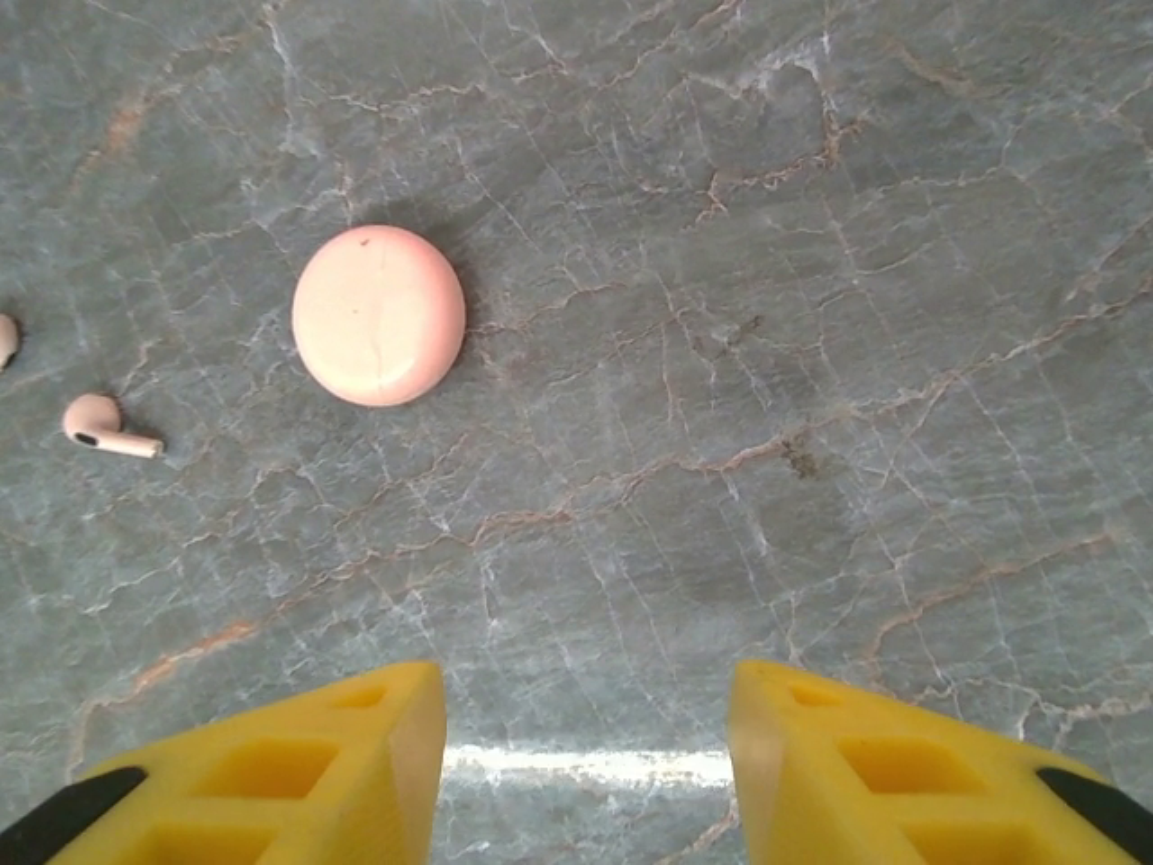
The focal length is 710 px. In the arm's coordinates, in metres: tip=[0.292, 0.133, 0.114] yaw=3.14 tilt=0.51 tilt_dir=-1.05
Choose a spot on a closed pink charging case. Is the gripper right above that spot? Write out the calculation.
Closed pink charging case: at (381, 316)
Where the gripper would land: (685, 552)
Error right in the picture ~ -0.076 m
Error up in the picture ~ 0.063 m
Picture right, in the arm's axes = (cos(yaw), sin(yaw)) = (cos(3.14), sin(3.14)) = (-1.000, 0.002)
Picture up, in the arm's axes = (-sin(yaw), cos(yaw)) = (-0.002, -1.000)
Move = error right * picture right + error up * picture up = -0.076 * (-1.000, 0.002) + 0.063 * (-0.002, -1.000) = (0.076, -0.063) m
Goal = tip + move = (0.292, 0.133) + (0.076, -0.063) = (0.368, 0.070) m
Length of the move = sqrt(0.076**2 + (-0.063)**2) = 0.099 m
Lined up (within 0.02 m)? 0.099 >= 0.02, so no
